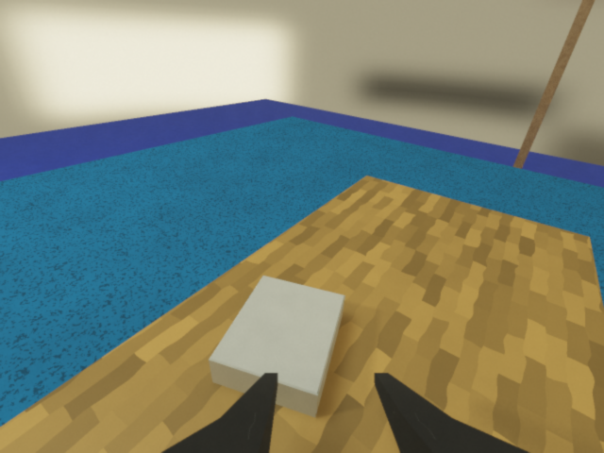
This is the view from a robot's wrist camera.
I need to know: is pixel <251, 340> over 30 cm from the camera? No.
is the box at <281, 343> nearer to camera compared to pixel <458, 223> Yes.
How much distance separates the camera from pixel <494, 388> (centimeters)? 17.7 cm.
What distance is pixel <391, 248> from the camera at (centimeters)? 29.2 cm.
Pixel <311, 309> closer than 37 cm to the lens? Yes.
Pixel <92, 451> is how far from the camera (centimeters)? 14.3 cm.
